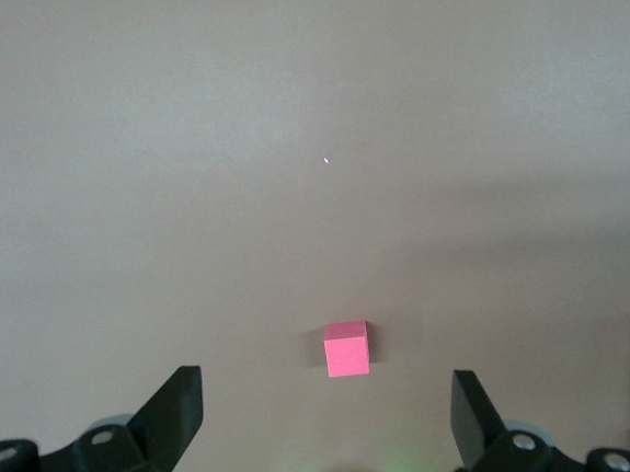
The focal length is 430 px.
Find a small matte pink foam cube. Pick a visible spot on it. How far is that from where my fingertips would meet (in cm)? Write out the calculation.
Where the fingertips would meet: pixel (327, 391), depth ≈ 16.4 cm
Small matte pink foam cube: pixel (346, 349), depth ≈ 61.9 cm
Ahead = object depth - fingertip depth = 61.9 - 16.4 = 45.5 cm
Right of the fingertips ≈ 0.0 cm
Down from the fingertips ≈ 11.1 cm
Distance = √(ahead² + right² + down²) = √(45.5² + 0.0² + 11.1²) = 46.8 cm
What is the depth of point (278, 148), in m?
0.616
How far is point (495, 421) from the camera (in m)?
0.117
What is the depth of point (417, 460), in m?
0.718
